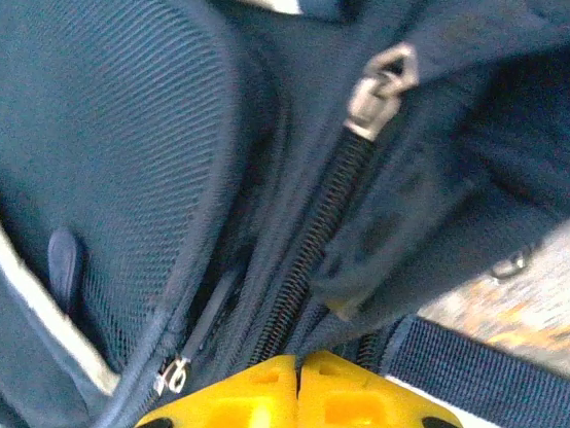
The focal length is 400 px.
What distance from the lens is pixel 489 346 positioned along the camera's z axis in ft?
0.403

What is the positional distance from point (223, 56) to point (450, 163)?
2.36 inches

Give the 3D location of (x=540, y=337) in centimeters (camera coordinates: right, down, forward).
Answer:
(7.6, 3.7, 11.6)

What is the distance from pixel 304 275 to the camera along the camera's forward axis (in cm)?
9.7

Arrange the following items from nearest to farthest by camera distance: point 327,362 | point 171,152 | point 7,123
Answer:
1. point 327,362
2. point 171,152
3. point 7,123

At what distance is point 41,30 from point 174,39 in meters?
0.068

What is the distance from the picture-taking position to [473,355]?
0.406 feet

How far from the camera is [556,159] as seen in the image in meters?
0.087

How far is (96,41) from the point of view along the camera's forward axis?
126 mm

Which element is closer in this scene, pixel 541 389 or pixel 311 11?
pixel 311 11

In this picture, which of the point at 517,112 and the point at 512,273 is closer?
the point at 517,112

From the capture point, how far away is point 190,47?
106mm

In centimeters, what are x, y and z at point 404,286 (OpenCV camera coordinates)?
(2.8, 1.7, 9.2)

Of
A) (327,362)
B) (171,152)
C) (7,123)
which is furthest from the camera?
(7,123)

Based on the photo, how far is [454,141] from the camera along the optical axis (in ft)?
0.285

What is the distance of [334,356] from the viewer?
3.45 inches

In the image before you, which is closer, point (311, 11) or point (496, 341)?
point (311, 11)

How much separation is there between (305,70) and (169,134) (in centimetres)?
4.1

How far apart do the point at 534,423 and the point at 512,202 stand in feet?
0.246

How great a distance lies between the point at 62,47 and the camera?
0.449 ft

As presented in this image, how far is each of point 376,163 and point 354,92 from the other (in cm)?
1.7

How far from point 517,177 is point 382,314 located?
0.043 metres

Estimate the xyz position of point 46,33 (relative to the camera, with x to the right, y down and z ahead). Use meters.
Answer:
(-0.083, -0.063, 0.141)
